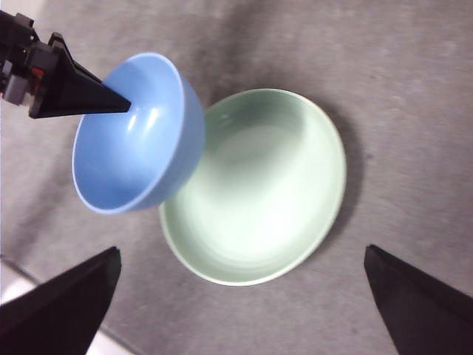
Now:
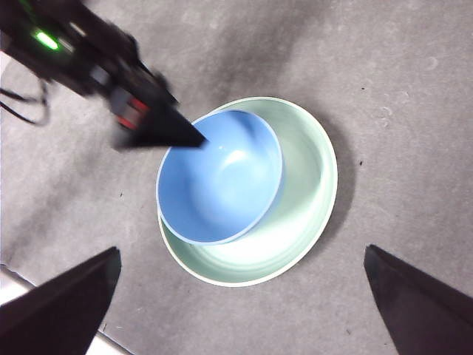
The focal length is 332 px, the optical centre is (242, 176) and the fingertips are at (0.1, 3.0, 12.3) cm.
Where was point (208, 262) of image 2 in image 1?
[211, 260]
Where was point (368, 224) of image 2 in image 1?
[376, 221]
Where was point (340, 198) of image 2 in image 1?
[347, 193]
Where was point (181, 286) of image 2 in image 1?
[185, 284]
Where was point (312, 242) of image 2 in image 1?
[318, 240]
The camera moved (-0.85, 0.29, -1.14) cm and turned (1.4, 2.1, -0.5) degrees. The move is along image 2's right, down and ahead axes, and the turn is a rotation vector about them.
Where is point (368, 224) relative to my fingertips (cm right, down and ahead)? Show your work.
In image 1: (376, 221)
Lens distortion: small
Without the rotation = (376, 221) rotated by (-1.4, -2.1, 0.5) degrees = (362, 230)
Parallax in x = 362 - 368 = -6 px, too small to triangulate
Depth ≈ 29.8 cm
Right of the camera = (x - centre x) · depth / focal length = (368 - 242) · 29.8 / 332 = 11.3 cm
Down from the camera = (y - centre y) · depth / focal length = (224 - 176) · 29.8 / 332 = 4.3 cm
From the fingertips = (right, down, depth) - fingertips = (11.3, 4.3, 29.8) - (0.1, 3.0, 12.3) = (11.2, 1.3, 17.5) cm
Between the fingers? no
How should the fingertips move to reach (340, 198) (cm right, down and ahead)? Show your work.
In image 1: (347, 193)
Lens distortion: small
Without the rotation = (347, 193) rotated by (-1.4, -2.1, 0.5) degrees = (334, 202)
Parallax in x = 334 - 340 = -6 px, too small to triangulate
Depth ≈ 31.7 cm
Right of the camera = (x - centre x) · depth / focal length = (340 - 242) · 31.7 / 332 = 9.4 cm
Down from the camera = (y - centre y) · depth / focal length = (198 - 176) · 31.7 / 332 = 2.1 cm
From the fingertips = (right, down, depth) - fingertips = (9.4, 2.1, 31.7) - (0.1, 3.0, 12.3) = (9.3, -0.9, 19.4) cm
Between the fingers? no
